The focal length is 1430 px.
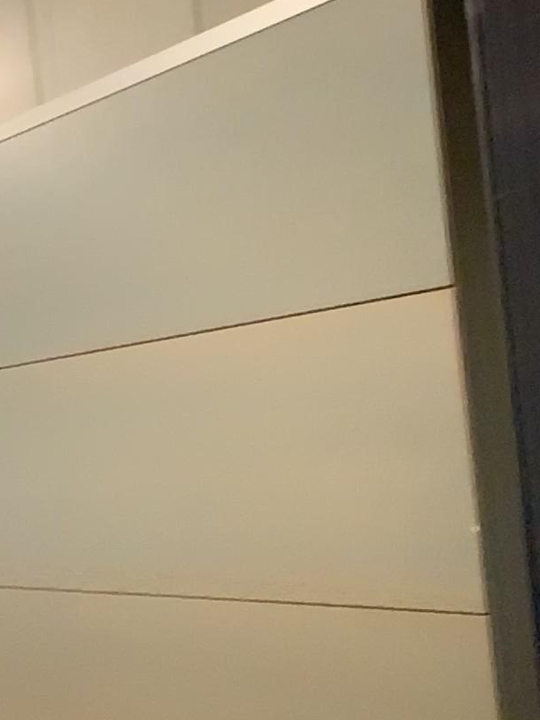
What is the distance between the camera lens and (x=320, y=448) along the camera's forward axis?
7.88 feet

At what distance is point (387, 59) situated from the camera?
223 centimetres

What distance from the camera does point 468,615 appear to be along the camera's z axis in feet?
7.16

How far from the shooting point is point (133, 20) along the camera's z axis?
2718 mm

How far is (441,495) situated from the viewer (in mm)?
2212

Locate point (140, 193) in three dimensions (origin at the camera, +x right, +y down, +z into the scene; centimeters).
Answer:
(-25, -32, 273)

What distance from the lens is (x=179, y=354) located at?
267 centimetres

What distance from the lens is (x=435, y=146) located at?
7.09 feet

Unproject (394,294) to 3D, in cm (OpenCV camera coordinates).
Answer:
(20, -10, 225)

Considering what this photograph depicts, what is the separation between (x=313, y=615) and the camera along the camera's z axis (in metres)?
2.43

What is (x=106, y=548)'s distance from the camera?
2890mm
